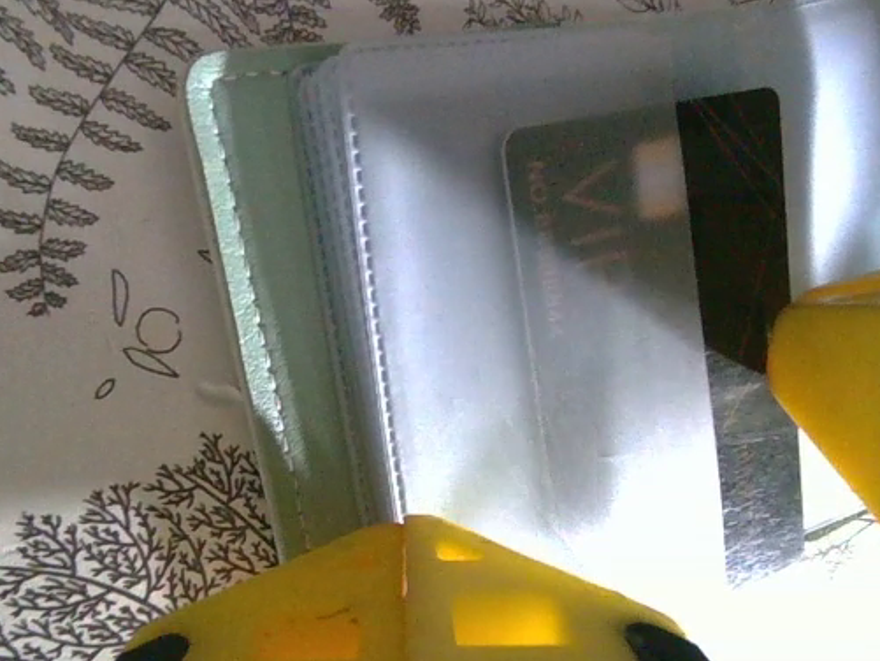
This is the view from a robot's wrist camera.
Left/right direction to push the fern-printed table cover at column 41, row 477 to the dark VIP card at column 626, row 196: right.
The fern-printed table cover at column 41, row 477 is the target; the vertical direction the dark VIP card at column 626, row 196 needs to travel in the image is down.
